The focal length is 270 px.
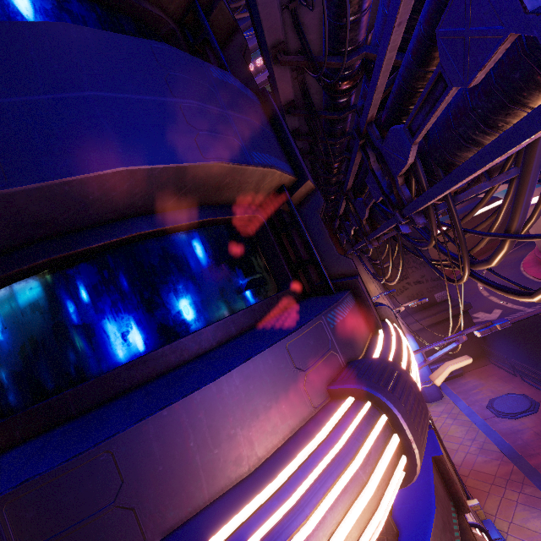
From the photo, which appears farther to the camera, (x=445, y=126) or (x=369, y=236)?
(x=369, y=236)

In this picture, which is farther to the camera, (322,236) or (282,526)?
(322,236)

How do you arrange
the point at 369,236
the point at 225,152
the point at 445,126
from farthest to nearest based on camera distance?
the point at 369,236, the point at 445,126, the point at 225,152

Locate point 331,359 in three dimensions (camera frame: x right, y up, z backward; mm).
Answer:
(579, -843, -2557)

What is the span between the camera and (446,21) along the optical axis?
2.73m

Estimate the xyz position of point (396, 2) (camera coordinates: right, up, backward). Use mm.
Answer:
(1507, 3223, -3248)

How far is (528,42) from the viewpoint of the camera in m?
2.54

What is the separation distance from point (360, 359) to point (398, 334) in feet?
3.68

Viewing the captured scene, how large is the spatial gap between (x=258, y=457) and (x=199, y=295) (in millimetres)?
1511

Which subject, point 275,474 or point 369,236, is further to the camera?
point 369,236

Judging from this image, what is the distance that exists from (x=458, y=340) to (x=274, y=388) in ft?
20.5

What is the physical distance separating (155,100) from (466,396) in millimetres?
20890

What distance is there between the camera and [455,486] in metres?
3.39

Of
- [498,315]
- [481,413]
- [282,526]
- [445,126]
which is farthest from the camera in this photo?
[498,315]

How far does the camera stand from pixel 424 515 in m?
2.80

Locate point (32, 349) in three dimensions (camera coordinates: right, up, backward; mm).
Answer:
(-1995, -663, -2268)

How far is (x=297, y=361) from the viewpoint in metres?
2.28

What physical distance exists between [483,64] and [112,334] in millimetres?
4228

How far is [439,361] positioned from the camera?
18969 mm

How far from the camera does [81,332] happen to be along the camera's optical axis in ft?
7.59

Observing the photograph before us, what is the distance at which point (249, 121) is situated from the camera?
3148mm

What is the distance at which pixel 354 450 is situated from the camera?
1.76 m

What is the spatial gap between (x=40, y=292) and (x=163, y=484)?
1860 mm
